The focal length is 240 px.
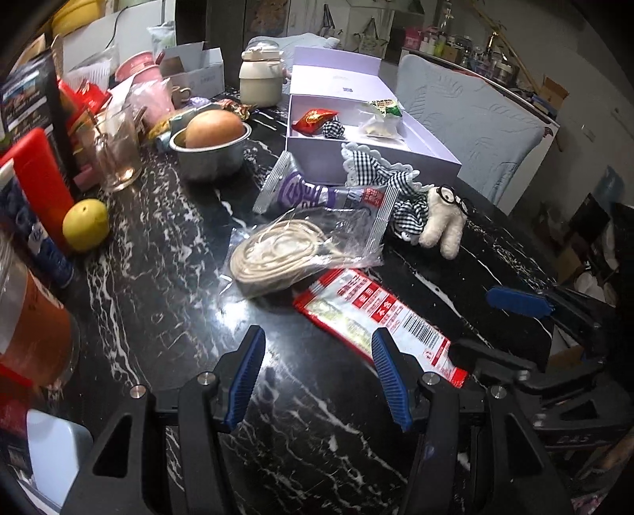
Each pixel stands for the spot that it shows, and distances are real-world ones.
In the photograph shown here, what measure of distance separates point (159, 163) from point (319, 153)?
245 mm

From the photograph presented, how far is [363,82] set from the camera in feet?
1.38

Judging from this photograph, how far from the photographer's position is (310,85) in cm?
37.4

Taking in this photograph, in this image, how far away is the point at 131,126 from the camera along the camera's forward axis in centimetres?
21.4

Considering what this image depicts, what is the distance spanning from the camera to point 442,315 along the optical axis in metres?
0.18

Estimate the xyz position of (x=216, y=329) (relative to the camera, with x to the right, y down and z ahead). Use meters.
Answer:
(-0.070, 0.043, 0.157)

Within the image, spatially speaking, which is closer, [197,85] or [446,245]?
[446,245]

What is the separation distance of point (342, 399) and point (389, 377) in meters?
0.07

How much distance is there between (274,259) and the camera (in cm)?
16.7

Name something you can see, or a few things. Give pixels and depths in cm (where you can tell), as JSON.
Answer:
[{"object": "red snack packet", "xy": [380, 317], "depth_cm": 16.6}, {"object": "glass jug", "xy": [117, 154]}, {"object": "round fruit", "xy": [214, 128], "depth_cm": 20.9}, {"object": "red container", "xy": [33, 174]}, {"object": "open lilac box", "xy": [317, 150], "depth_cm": 23.5}, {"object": "black marble table", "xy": [166, 285], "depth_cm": 17.1}]

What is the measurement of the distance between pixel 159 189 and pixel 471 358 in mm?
342

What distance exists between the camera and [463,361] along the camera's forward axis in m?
0.11

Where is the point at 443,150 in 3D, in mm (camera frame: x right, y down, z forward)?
(181, -167, 284)

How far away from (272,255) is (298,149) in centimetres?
13.1

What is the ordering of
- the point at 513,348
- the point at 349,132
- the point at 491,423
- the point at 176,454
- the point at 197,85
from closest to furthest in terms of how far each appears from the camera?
the point at 491,423 → the point at 176,454 → the point at 513,348 → the point at 349,132 → the point at 197,85

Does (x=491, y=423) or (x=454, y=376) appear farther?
(x=454, y=376)

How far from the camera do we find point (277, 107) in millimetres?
457

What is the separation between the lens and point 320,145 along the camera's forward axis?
0.23 m
